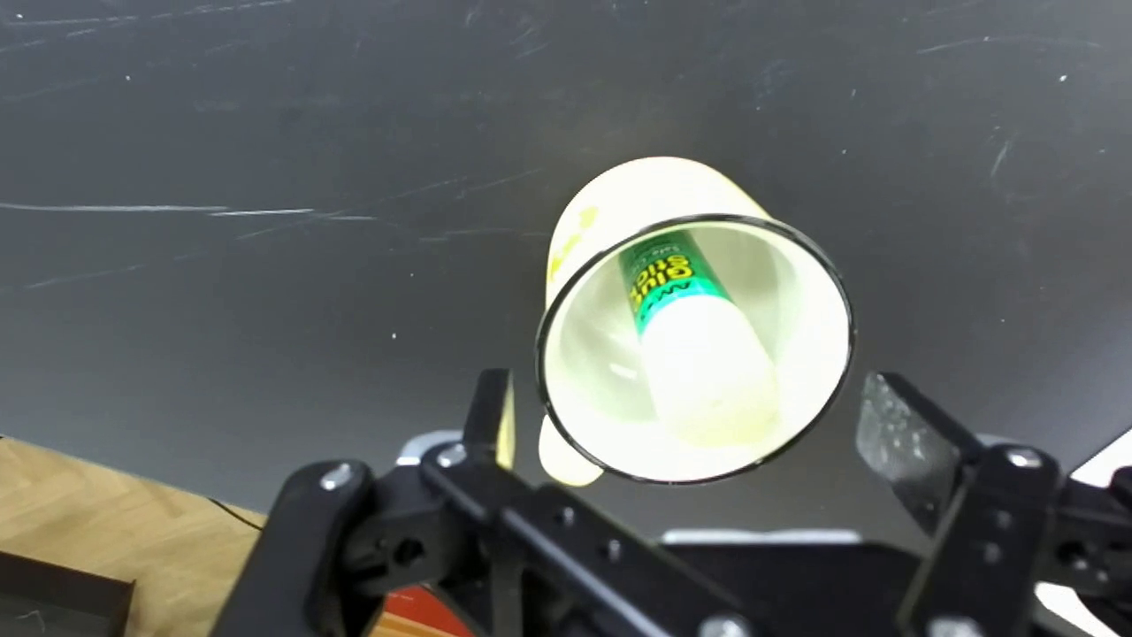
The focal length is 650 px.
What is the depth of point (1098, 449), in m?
0.33
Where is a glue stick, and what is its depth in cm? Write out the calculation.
Pixel: (705, 359)
Opposite edges: (641, 358), (751, 326)
Apparent span = sqrt((751 - 641)^2 + (358 - 326)^2) = 115 px
Real span ≈ 3.1 cm
Depth = focal length * real span / apparent span = 650 * 3.1 / 115 = 17.5 cm
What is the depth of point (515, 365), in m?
0.29
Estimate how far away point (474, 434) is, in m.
0.12
